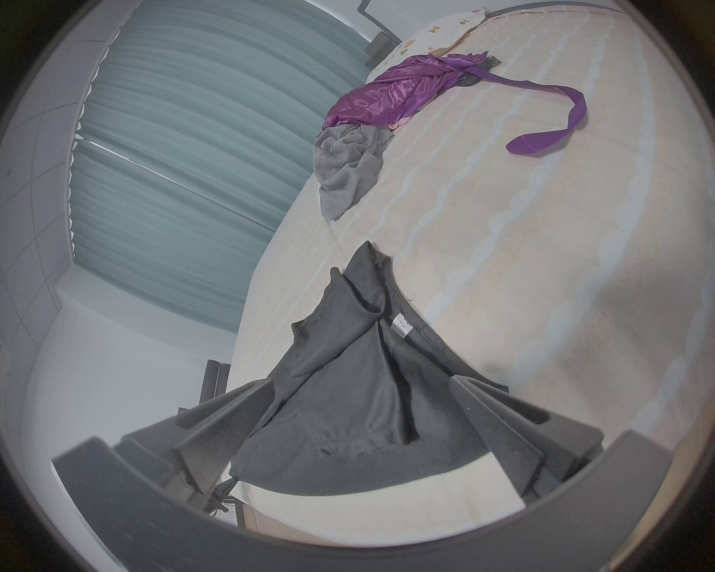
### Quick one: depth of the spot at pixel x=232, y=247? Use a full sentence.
The spot at pixel x=232, y=247 sits 163.2cm from the camera.

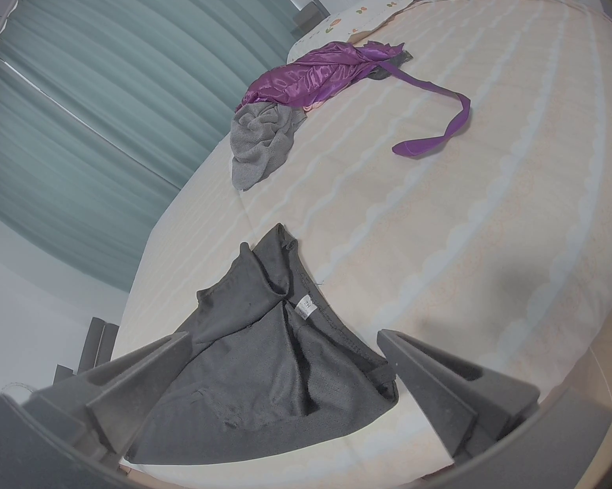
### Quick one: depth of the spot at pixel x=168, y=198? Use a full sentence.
The spot at pixel x=168, y=198 sits 151.0cm from the camera.

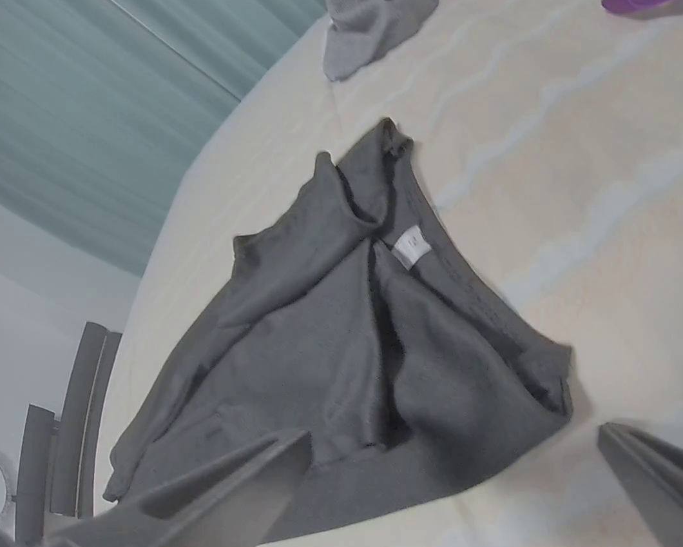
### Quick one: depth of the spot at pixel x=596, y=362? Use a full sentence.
The spot at pixel x=596, y=362 sits 8.4cm from the camera.

